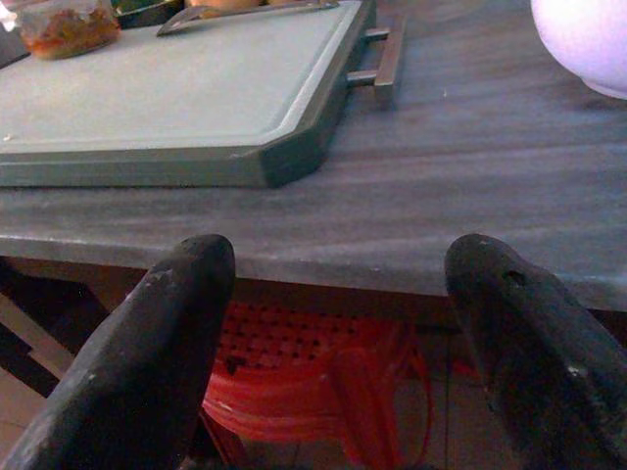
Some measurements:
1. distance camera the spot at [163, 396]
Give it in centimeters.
6.3 cm
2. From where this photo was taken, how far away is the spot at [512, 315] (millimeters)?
70 mm
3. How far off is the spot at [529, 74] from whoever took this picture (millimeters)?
241 mm
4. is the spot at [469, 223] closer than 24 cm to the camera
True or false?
true
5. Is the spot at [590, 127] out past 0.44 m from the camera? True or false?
false
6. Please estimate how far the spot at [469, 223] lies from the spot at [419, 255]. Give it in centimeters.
2.5 cm
